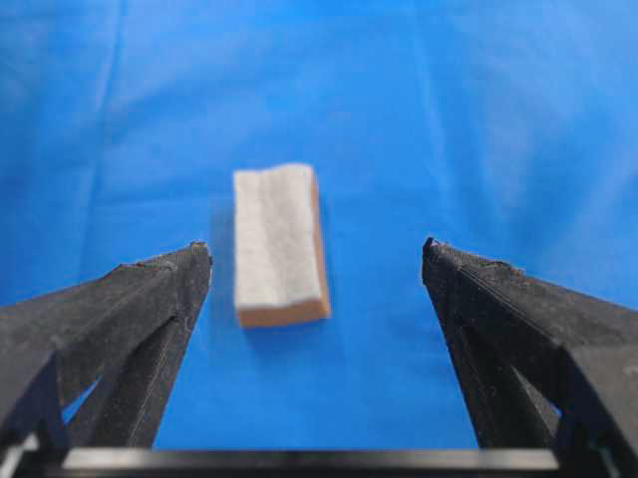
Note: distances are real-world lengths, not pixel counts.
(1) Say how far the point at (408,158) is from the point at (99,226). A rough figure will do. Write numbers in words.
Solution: twenty-four centimetres
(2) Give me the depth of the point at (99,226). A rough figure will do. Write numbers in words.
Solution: forty-seven centimetres
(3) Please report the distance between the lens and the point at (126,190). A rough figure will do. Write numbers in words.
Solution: forty-nine centimetres
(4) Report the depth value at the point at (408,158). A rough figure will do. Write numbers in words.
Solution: forty-eight centimetres
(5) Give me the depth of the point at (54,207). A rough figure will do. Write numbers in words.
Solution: forty-nine centimetres
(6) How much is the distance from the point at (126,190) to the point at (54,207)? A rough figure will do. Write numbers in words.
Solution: six centimetres
